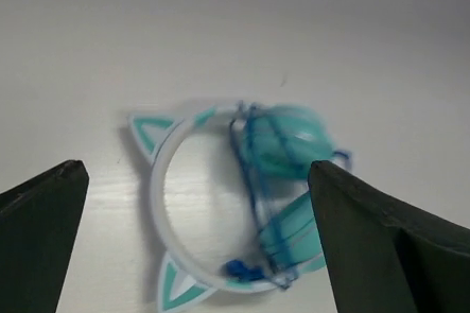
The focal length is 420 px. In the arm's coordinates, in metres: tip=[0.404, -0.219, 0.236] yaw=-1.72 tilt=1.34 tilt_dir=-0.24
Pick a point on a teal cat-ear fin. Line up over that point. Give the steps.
Teal cat-ear fin: at (151, 127)
Going straight down, the gripper lands at: (104, 253)
Offset right in the image ≈ 0.033 m
Offset up in the image ≈ 0.121 m
Image right, in the arm's axes = (cos(yaw), sin(yaw)) = (cos(-1.72), sin(-1.72)) = (-0.149, -0.989)
Image up, in the arm's axes = (-sin(yaw), cos(yaw)) = (0.989, -0.149)
Move = offset right · image right + offset up · image up = 0.033 · (-0.149, -0.989) + 0.121 · (0.989, -0.149) = (0.115, -0.051) m
Goal = tip + move = (0.404, -0.219) + (0.115, -0.051) = (0.519, -0.270) m
Length of the move = √(0.115² + (-0.051)²) = 0.126 m
Lined up to begin with (within 0.02 m)? 0.126 ≥ 0.02, so no
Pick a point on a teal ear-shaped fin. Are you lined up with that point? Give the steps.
Teal ear-shaped fin: at (179, 291)
Going straight down, the gripper lands at: (104, 253)
Offset right in the image ≈ 0.064 m
Offset up in the image ≈ -0.030 m
Image right, in the arm's axes = (cos(yaw), sin(yaw)) = (cos(-1.72), sin(-1.72)) = (-0.149, -0.989)
Image up, in the arm's axes = (-sin(yaw), cos(yaw)) = (0.989, -0.149)
Move = offset right · image right + offset up · image up = 0.064 · (-0.149, -0.989) + (-0.030) · (0.989, -0.149) = (-0.039, -0.059) m
Goal = tip + move = (0.404, -0.219) + (-0.039, -0.059) = (0.365, -0.278) m
Length of the move = √((-0.039)² + (-0.059)²) = 0.071 m
Lined up (within 0.02 m)? 0.071 ≥ 0.02, so no
